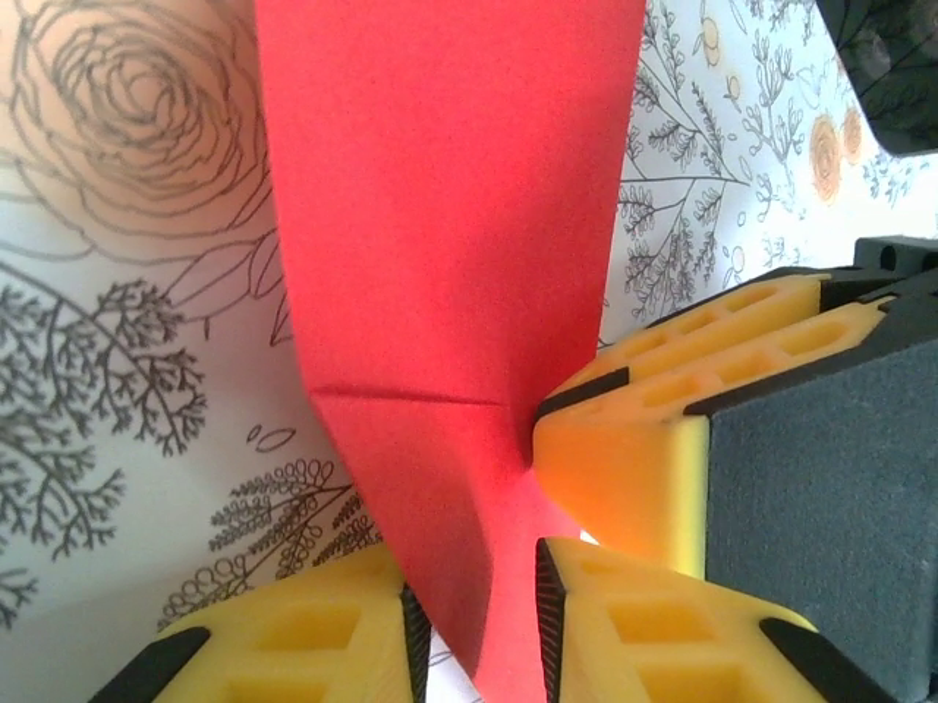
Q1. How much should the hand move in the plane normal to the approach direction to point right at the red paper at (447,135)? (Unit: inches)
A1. left by 0.3, up by 2.5

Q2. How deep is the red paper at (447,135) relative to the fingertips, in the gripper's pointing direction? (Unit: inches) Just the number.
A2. 1.3

